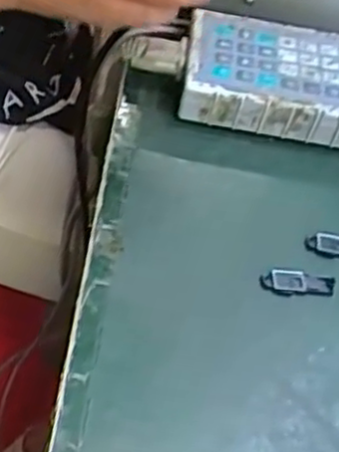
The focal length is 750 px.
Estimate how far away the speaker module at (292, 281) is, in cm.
41.1
